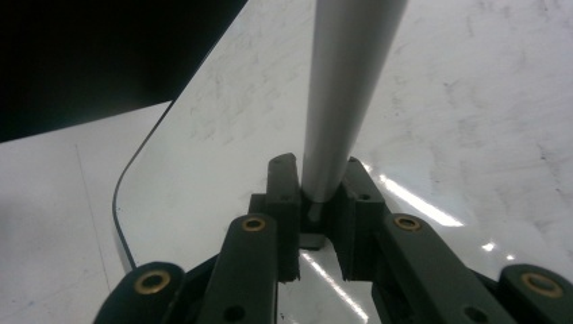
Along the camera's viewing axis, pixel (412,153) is 10.8 centimetres out.
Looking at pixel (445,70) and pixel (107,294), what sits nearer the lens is pixel (445,70).
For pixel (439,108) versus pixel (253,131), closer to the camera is pixel (439,108).
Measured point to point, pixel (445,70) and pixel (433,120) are 2.2 centimetres apart.
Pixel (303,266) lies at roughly 9.6 centimetres from the camera.
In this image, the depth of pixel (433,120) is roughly 10.9 centimetres.
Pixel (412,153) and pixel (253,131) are 8.3 centimetres apart.
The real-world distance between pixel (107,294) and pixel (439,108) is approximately 22.0 centimetres.
